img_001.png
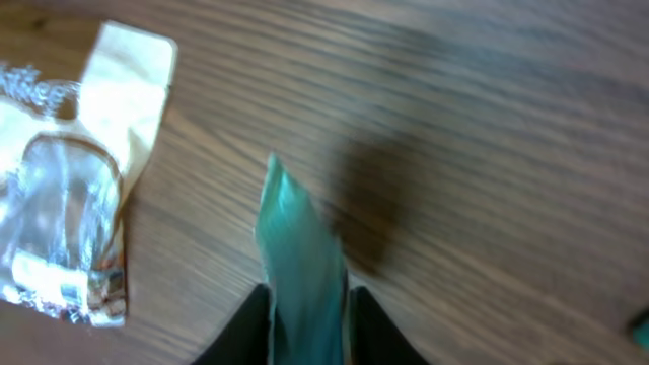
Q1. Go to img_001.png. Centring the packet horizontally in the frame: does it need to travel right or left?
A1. Right

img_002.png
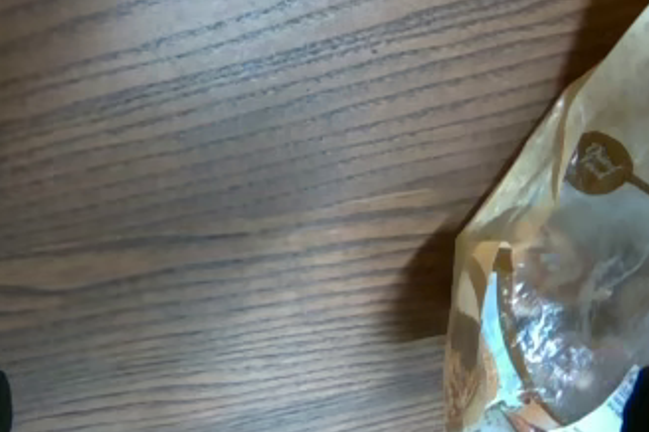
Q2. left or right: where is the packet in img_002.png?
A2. Right

